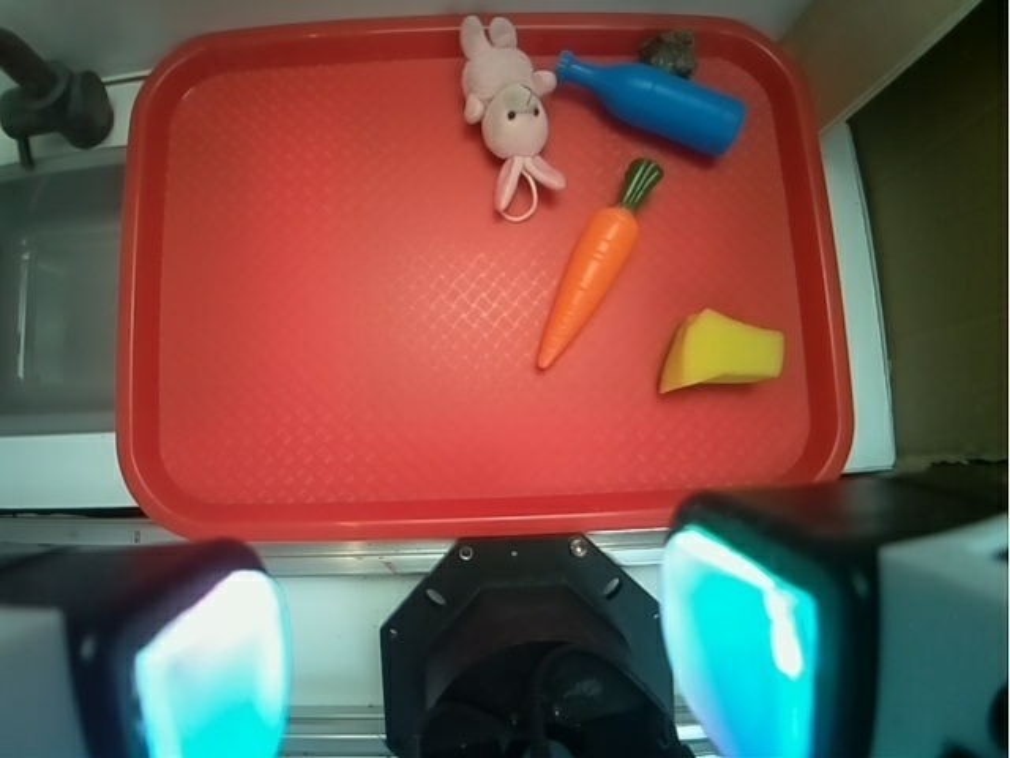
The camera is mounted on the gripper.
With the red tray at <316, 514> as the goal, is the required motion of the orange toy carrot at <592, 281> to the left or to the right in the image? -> left
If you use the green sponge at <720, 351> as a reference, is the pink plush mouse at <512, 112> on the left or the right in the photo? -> left
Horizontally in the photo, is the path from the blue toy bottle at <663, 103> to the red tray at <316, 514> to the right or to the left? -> left
